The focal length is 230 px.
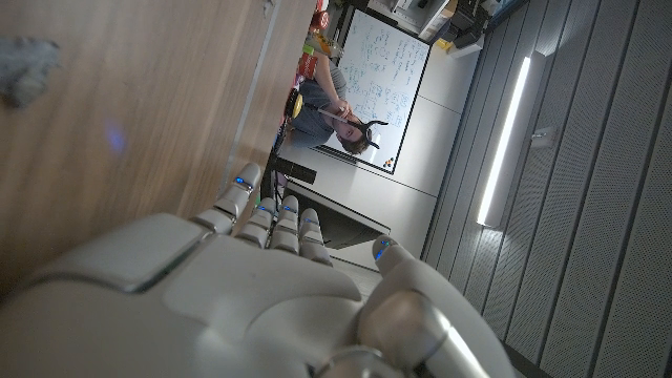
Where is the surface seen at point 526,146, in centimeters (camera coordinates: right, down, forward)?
(141.9, -32.4, 169.3)

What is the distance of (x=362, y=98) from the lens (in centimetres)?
210.1

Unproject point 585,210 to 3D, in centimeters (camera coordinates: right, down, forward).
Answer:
(136.1, 7.9, 124.7)

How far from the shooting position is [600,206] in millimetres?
1192

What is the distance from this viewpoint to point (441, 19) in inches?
82.60

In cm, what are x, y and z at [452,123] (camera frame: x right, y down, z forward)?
(130.9, -71.6, 252.7)

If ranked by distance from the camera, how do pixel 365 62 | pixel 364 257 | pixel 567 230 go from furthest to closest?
pixel 364 257 > pixel 365 62 > pixel 567 230

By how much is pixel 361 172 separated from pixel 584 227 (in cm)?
158.7

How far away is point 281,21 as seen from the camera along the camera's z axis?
31.2 cm

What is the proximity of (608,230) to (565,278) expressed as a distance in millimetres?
294

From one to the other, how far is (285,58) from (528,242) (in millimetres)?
1791

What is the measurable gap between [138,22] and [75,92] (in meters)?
0.040

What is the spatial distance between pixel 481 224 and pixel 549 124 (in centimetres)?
75.2

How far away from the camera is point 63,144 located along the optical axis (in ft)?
0.284

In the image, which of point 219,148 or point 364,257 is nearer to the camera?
point 219,148

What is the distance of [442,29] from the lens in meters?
2.180

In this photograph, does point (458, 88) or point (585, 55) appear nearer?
point (585, 55)

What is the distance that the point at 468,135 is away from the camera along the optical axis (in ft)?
7.703

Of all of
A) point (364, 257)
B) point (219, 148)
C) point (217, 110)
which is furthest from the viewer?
point (364, 257)

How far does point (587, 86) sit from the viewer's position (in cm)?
141.3

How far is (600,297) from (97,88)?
175.8 centimetres

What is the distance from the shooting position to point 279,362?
0.174ft

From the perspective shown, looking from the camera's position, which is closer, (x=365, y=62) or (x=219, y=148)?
(x=219, y=148)
